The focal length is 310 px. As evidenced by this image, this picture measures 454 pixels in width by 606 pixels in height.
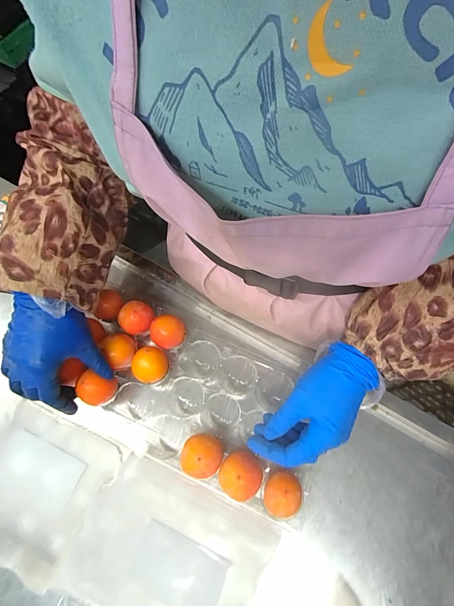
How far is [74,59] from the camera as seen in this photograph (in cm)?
19.1

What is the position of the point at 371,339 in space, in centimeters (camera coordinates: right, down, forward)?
(12.4, 3.1, 25.8)

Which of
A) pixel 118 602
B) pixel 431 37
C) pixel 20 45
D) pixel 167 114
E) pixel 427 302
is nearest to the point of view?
pixel 431 37

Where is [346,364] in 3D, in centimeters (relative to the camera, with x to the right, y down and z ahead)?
(10.4, 5.3, 26.2)

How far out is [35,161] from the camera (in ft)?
1.03

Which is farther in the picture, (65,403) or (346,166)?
(65,403)

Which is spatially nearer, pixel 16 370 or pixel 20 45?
pixel 16 370

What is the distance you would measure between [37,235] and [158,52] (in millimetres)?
197

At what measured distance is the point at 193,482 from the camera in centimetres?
33.6

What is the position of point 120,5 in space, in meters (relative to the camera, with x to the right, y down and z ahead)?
(-0.050, -0.141, 0.155)

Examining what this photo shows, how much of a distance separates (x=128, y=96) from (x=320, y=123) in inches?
4.35

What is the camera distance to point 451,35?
11.2 cm

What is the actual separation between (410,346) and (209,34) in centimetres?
24.8

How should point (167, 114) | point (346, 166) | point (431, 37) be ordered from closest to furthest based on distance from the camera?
point (431, 37), point (346, 166), point (167, 114)

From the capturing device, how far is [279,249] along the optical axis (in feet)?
0.61

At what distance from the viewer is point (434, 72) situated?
12.0cm

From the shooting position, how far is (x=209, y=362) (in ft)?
1.32

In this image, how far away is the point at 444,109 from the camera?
12.9 cm

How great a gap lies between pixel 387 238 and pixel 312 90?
3.32 inches

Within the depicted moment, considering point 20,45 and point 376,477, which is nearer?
point 376,477

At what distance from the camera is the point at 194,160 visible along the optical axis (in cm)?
18.9

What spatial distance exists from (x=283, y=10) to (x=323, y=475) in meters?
0.39

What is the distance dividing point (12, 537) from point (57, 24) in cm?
45.3
